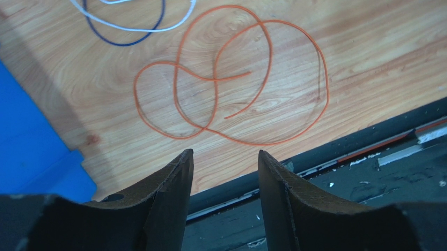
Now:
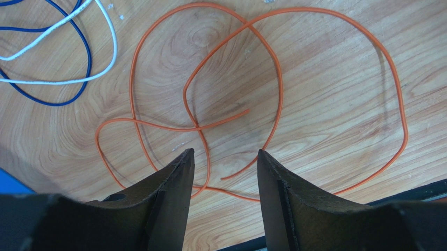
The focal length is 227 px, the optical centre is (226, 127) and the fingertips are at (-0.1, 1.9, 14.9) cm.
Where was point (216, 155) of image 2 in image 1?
[221, 103]
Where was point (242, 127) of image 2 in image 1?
[242, 85]
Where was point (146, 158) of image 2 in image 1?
[170, 98]
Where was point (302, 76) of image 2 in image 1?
[282, 58]
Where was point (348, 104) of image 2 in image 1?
[302, 80]
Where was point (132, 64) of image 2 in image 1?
[186, 30]
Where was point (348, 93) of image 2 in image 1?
[303, 74]
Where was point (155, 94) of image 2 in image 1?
[195, 52]
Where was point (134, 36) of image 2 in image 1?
[195, 13]
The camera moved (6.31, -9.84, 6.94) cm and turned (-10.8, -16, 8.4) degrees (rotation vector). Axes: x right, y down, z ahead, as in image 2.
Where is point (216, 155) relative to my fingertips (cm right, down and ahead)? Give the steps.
Same point in image 1: (221, 103)
Lens distortion: small
Without the rotation = (221, 103) rotated by (10.8, 16, -8.4) degrees = (280, 53)
Shift in y = 53 - 155 = -102 px
Pixels from centre = 53 - 127 = -74 px
Depth = (focal length * move down - pixels from centre * move ahead) / shift = (227 * (-9.84) - (-74) * 6.94) / (-102) = (-2233.68 - (-513.56)) / (-102) = -1720.12 / (-102) = 16.9 cm
Right of the camera = (x - centre x) * depth / focal length = (216 - 226) * 16.9 / 227 = -0.7 cm
Down from the camera = (y - centre y) * depth / focal length = (155 - 127) * 16.9 / 227 = 2.1 cm
Offset = (right, down, depth) - fingertips = (-0.7, 2.1, 16.9) - (-0.1, 1.9, 14.9) = (-0.6, 0.2, 2.0) cm
Between the fingers? maybe
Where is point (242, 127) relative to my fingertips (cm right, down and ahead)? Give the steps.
Same point in image 1: (242, 85)
Lens distortion: small
Without the rotation = (242, 85) rotated by (10.8, 16, -8.4) degrees = (301, 27)
Shift in y = 27 - 127 = -100 px
Pixels from centre = 27 - 127 = -100 px
Depth = (focal length * move down - pixels from centre * move ahead) / shift = (227 * (-9.84) - (-100) * 6.94) / (-100) = (-2233.68 - (-694)) / (-100) = -1539.68 / (-100) = 15.4 cm
Right of the camera = (x - centre x) * depth / focal length = (242 - 226) * 15.4 / 227 = 1.1 cm
Down from the camera = (y - centre y) * depth / focal length = (127 - 127) * 15.4 / 227 = 0.0 cm
Offset = (right, down, depth) - fingertips = (1.1, 0.0, 15.4) - (-0.1, 1.9, 14.9) = (1.2, -1.9, 0.5) cm
Between the fingers? no
